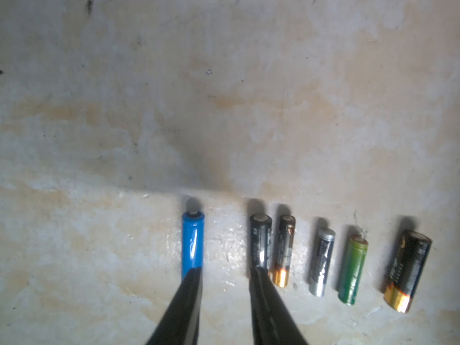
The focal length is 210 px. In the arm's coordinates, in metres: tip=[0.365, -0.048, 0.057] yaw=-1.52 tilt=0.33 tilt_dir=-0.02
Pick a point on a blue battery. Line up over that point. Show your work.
Blue battery: at (194, 217)
Spot straight below the gripper: (230, 232)
Offset right in the image ≈ -0.022 m
Offset up in the image ≈ 0.013 m
Image right, in the arm's axes = (cos(yaw), sin(yaw)) = (cos(-1.52), sin(-1.52)) = (0.051, -0.999)
Image up, in the arm's axes = (-sin(yaw), cos(yaw)) = (0.999, 0.051)
Move = offset right × image right + offset up × image up = -0.022 × (0.051, -0.999) + 0.013 × (0.999, 0.051) = (0.012, 0.023) m
New position = tip + move = (0.365, -0.048) + (0.012, 0.023) = (0.377, -0.025) m
Distance to move = √(0.012² + 0.023²) = 0.026 m
Already lined up (within 0.02 m)? 0.026 ≥ 0.02, so no
